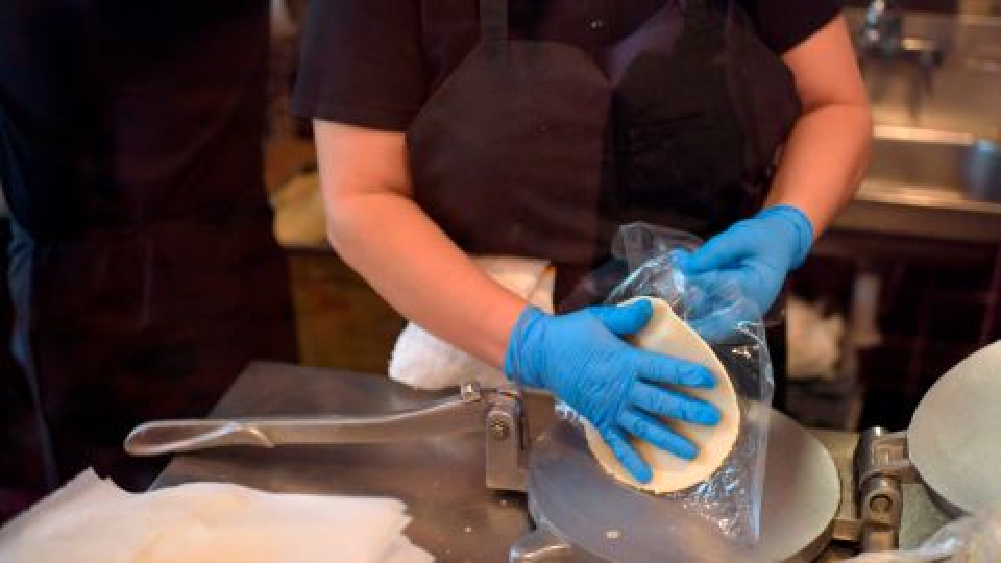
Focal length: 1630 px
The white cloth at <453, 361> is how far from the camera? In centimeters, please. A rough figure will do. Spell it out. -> One hundred forty-six centimetres
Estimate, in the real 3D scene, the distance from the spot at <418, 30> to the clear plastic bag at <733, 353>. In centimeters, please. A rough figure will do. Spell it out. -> Thirty-seven centimetres
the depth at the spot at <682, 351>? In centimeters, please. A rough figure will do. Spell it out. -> One hundred twenty-three centimetres
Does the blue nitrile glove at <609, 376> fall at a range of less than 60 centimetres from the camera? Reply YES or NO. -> NO
